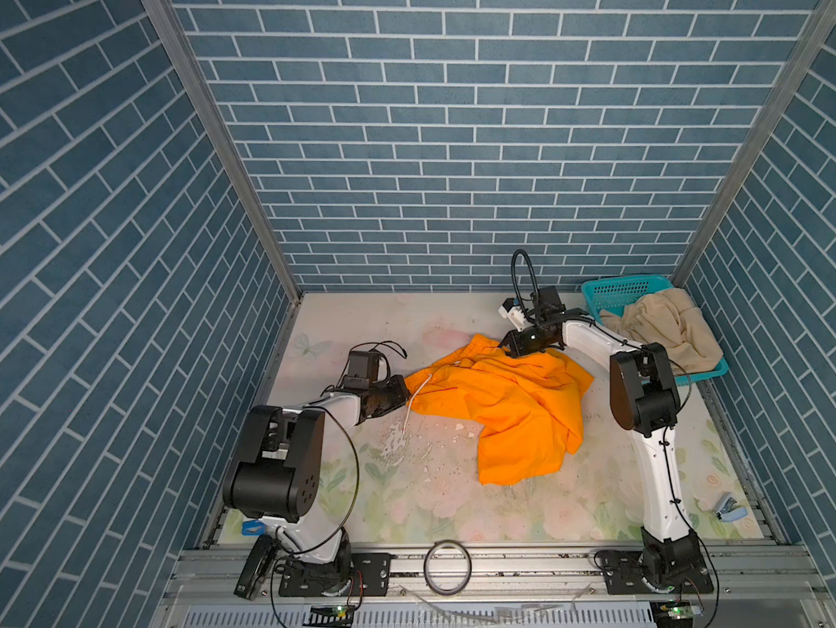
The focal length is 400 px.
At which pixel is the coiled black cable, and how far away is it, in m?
(432, 585), 0.733 m
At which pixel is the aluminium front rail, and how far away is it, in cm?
(495, 597), 73.4 cm
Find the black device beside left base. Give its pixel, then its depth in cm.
(248, 584), 71.3 cm
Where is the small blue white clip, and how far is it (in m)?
(730, 511), 0.809 m
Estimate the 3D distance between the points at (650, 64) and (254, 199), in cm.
96.4
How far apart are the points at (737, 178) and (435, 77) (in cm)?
76.1
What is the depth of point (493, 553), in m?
0.789
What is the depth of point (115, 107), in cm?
64.2
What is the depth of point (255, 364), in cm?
107.4
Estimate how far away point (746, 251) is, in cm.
94.8
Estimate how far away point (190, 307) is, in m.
0.809
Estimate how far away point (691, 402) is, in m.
1.003
